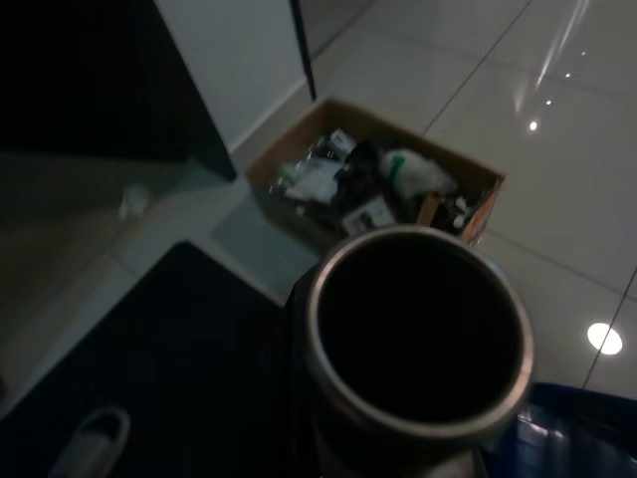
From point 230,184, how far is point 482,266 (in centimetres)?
84.2

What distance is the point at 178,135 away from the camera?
82.4 centimetres

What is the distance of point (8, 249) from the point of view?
85.8cm

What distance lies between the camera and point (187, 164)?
0.899m

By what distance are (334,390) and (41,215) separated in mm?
1042

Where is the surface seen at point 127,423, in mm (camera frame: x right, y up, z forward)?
(-268, -248, 547)

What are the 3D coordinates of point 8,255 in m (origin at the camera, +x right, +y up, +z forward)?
(-0.678, -0.024, 0.850)

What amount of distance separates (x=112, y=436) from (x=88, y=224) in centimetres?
49.0

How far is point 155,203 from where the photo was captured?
0.861 meters

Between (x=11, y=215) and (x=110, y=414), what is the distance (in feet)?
2.053

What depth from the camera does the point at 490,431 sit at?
2.69 inches

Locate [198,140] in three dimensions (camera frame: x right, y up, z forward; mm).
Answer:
(-255, 212, 821)

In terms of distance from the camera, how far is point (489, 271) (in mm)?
65

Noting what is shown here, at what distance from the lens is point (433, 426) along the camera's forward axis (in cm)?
7.2

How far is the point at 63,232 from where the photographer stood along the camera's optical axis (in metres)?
0.854

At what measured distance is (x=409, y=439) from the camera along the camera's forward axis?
6.9 cm
